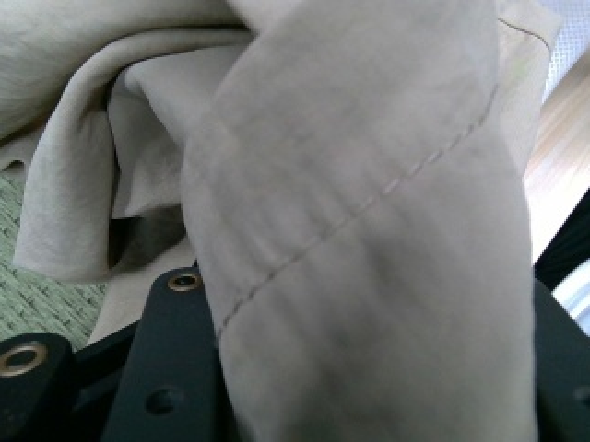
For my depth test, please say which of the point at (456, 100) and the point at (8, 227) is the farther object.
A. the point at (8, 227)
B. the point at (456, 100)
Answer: A.
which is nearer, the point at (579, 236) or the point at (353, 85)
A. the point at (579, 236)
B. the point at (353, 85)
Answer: B.
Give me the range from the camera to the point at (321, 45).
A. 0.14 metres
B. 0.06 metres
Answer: B.
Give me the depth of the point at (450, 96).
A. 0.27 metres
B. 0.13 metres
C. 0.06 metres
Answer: C.
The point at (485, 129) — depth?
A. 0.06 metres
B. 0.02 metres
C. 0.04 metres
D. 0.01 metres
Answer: A.
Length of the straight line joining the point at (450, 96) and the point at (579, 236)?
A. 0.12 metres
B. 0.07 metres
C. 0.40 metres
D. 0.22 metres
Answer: C.
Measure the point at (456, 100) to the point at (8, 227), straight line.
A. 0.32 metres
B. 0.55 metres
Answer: A.
